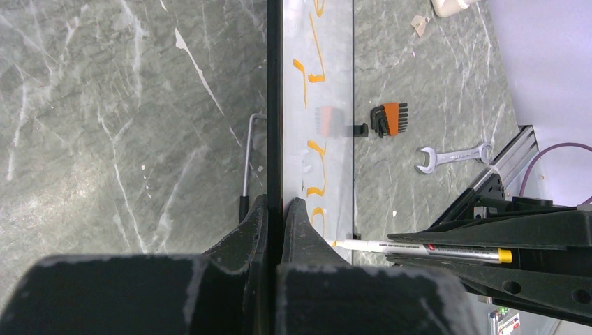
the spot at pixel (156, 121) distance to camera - 31 centimetres
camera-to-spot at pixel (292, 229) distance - 10 centimetres
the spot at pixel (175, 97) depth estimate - 31 centimetres
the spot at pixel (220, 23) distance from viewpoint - 34 centimetres
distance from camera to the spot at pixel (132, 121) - 30 centimetres
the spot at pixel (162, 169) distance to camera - 31 centimetres
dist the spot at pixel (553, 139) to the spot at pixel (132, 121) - 85 centimetres
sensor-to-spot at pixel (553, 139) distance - 68 centimetres
